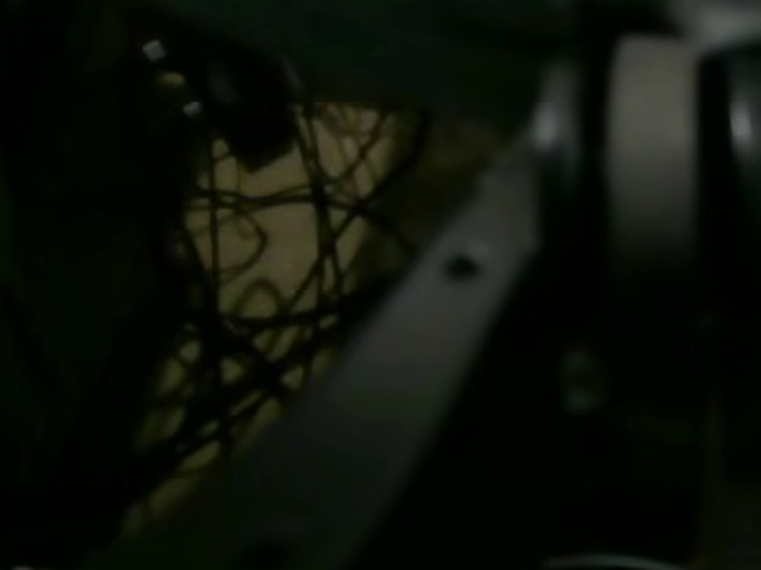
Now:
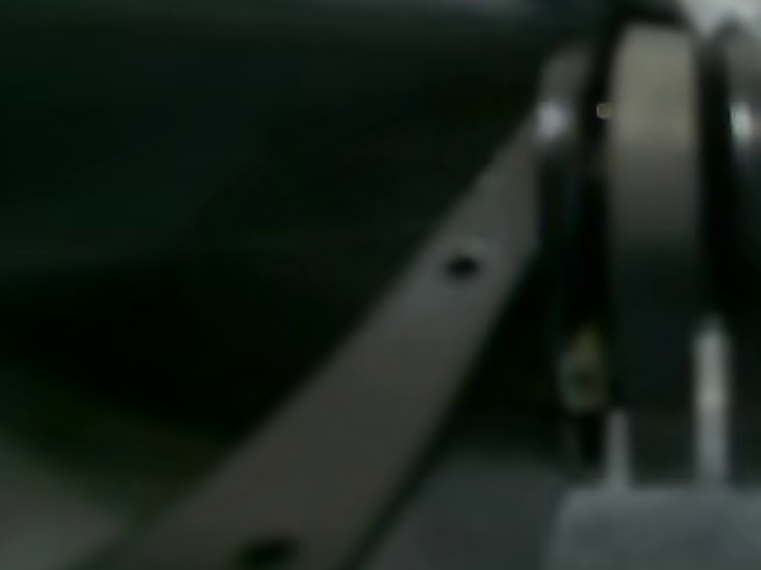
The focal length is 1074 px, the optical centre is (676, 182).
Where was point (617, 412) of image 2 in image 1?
on the gripper
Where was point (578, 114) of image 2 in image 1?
on the gripper
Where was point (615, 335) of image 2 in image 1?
on the gripper
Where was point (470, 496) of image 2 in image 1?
on the gripper
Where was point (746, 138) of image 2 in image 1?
on the gripper
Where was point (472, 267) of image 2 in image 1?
on the gripper
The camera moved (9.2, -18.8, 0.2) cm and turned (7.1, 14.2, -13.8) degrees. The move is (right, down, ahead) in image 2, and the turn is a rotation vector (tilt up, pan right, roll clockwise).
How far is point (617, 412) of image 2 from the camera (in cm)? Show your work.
Same point in image 1: it moves with the camera, so can't triangulate
Depth ≈ 9.8 cm
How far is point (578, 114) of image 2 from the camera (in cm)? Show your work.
Same point in image 1: it moves with the camera, so can't triangulate
Depth ≈ 10.1 cm
